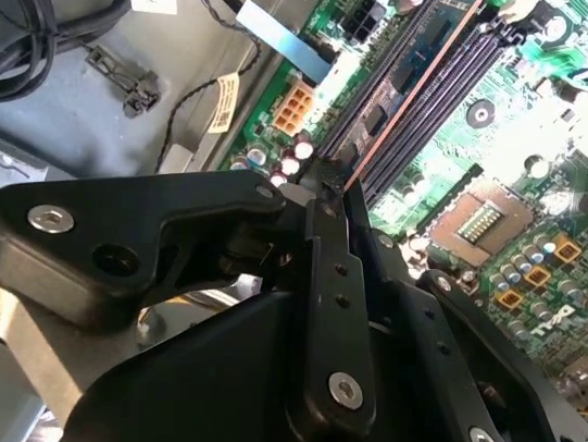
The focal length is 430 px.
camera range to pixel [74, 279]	65mm
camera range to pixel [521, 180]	193mm
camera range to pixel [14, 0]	170mm
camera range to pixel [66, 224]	72mm
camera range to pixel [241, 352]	72mm
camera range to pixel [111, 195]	84mm
